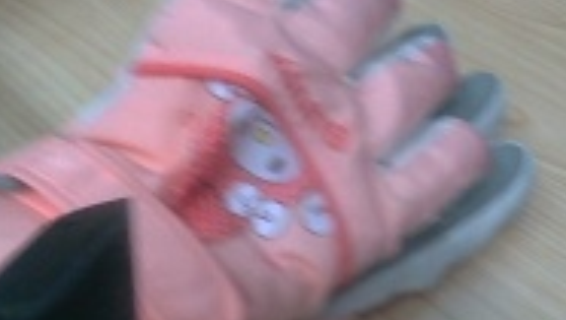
Pixel x=454, y=22 is further than pixel x=339, y=294 by how much? Roughly is fine.
Roughly 11 centimetres.
how far away is pixel x=77, y=181 from the gloves near x=275, y=135
Roughly is fine.
Around 5 centimetres.
Guess how far pixel x=22, y=38 is from the lens. Roughly is fine.
I'd say 33 centimetres.
Compute the depth of the gloves near x=275, y=135 in camera coordinates. Roughly is fine.
The depth is 18 centimetres.
For this image, is the camera closer to pixel x=558, y=59 or not, when compared with pixel x=518, y=281?
no
Pixel x=22, y=38 and pixel x=339, y=294: distance? Roughly is fine.
Estimated: 22 centimetres.
Give me the range from the camera to pixel x=518, y=62. Roughly is fine.
About 30 centimetres from the camera.
Report the depth value at pixel x=77, y=181. Roughly is fine.
It's roughly 16 centimetres from the lens.
